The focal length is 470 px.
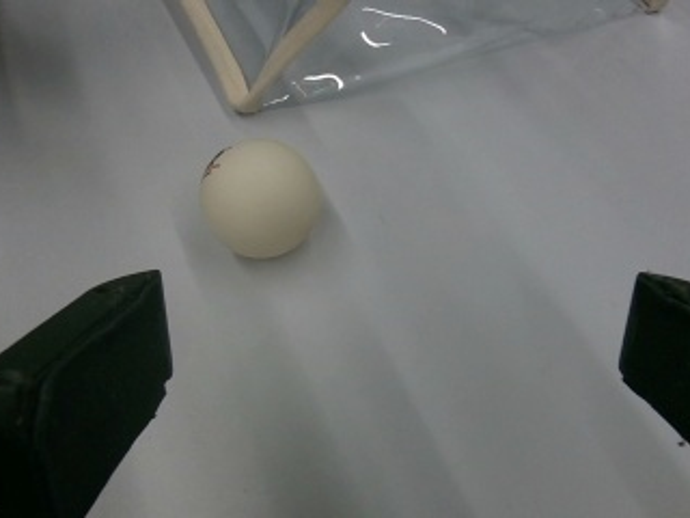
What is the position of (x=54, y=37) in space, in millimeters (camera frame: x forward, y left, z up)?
(221, 136, 104)

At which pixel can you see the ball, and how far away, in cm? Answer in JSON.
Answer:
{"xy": [257, 197], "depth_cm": 14.3}

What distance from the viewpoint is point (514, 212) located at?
0.609 feet

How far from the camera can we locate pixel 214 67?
208 mm

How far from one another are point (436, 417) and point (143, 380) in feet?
0.32

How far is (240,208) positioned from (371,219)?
0.185 feet

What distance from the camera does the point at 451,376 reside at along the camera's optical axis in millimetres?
152

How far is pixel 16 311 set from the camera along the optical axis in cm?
15.6

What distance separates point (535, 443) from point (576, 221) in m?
0.09

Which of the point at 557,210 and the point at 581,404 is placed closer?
the point at 581,404

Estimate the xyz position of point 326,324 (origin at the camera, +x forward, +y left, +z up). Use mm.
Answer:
(159, 6, -22)

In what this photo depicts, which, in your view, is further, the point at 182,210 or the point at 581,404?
the point at 182,210

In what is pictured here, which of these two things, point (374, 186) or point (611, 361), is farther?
point (374, 186)

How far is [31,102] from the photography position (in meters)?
0.20

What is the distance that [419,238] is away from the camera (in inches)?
6.99

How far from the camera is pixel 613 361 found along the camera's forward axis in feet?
0.52

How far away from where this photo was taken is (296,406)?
14.5 cm

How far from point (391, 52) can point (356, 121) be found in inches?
1.98
